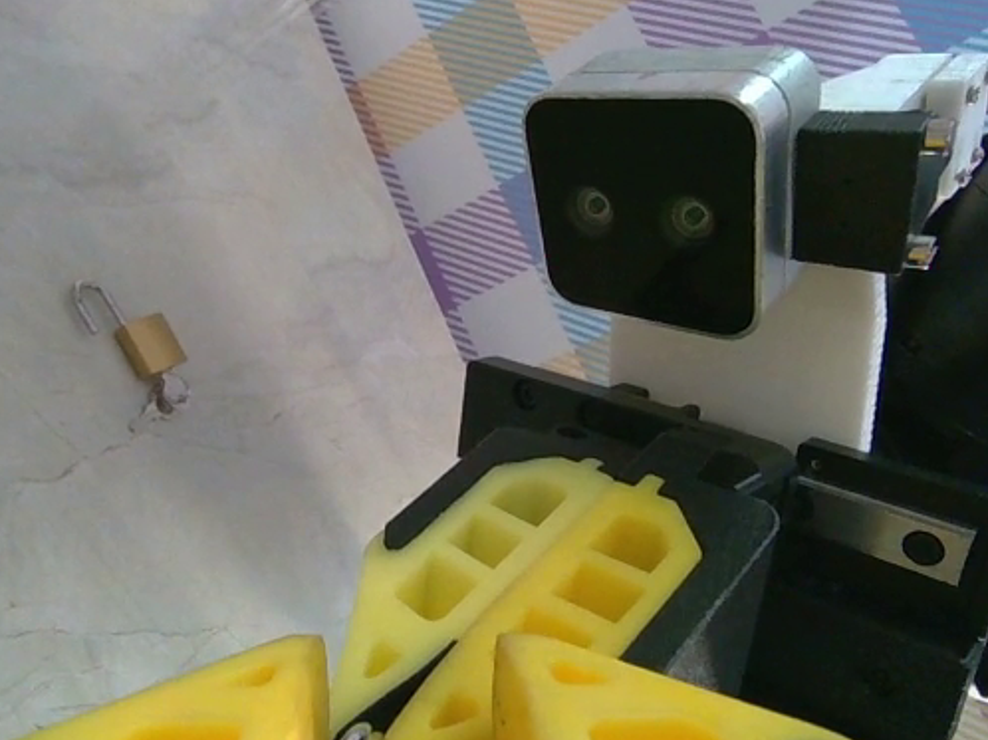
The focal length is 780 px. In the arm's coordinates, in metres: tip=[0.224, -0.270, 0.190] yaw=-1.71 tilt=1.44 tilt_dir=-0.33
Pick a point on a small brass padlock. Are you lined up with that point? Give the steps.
Small brass padlock: pixel (153, 352)
Going straight down, the gripper lands at: (357, 698)
Gap right in the image: about 0.033 m (as if seen from straight overhead; perspective puts the point's pixel left of the landing spot)
Gap up in the image: about 0.217 m
Image right, in the arm's axes = (cos(yaw), sin(yaw)) = (cos(-1.71), sin(-1.71)) = (-0.139, -0.990)
Image up, in the arm's axes = (-sin(yaw), cos(yaw)) = (0.990, -0.139)
Move = gap right * image right + gap up * image up = 0.033 * (-0.139, -0.990) + 0.217 * (0.990, -0.139) = (0.210, -0.063) m
Goal = tip + move = (0.224, -0.270) + (0.210, -0.063) = (0.434, -0.333) m
Distance to move = sqrt(0.210^2 + (-0.063)^2) = 0.219 m
Lined up (within 0.02 m)? 0.219 >= 0.02, so no
